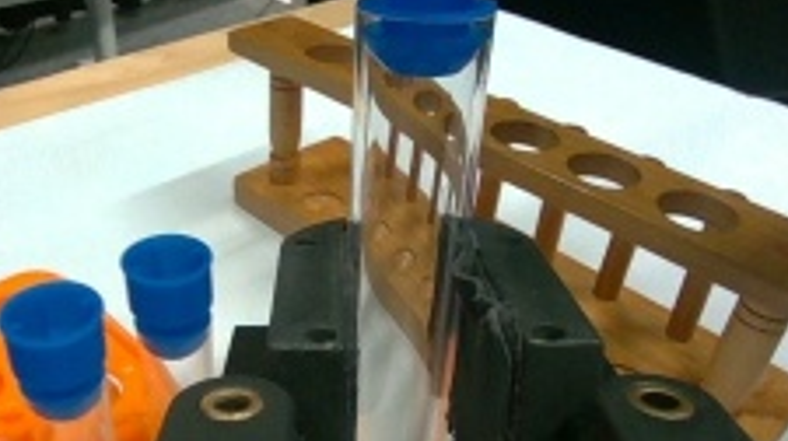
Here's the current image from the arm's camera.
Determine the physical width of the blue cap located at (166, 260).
1.4 centimetres.
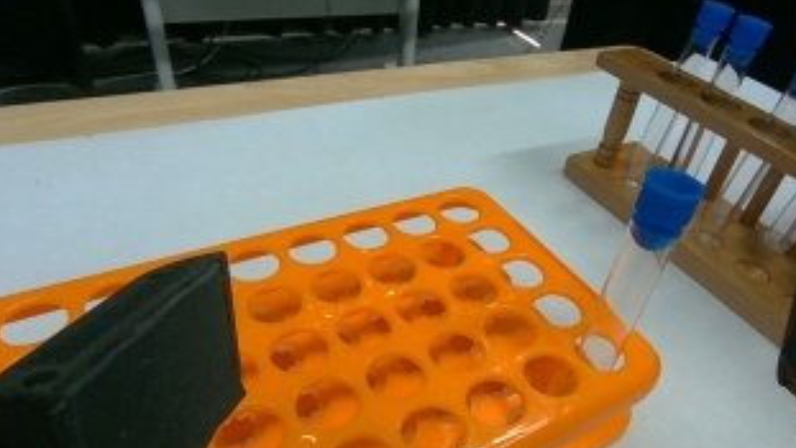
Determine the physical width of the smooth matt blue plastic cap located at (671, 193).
1.5 centimetres.
